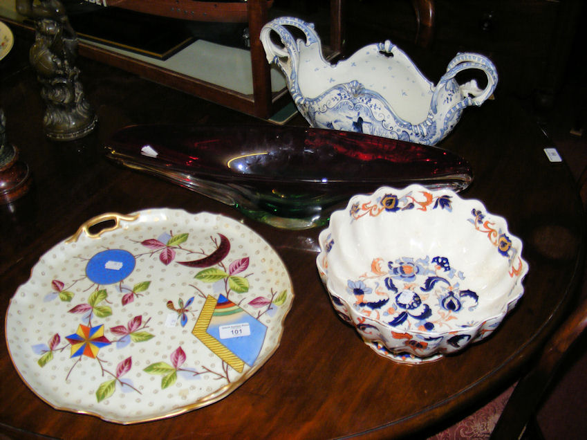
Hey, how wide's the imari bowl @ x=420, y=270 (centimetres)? Just about 22.9 cm.
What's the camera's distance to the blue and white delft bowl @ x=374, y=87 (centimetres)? 111.9 cm from the camera.
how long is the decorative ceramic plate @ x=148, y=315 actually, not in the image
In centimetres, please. It comes to about 31.5 cm.
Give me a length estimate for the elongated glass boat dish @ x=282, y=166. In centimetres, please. 45.8 cm, roughly.
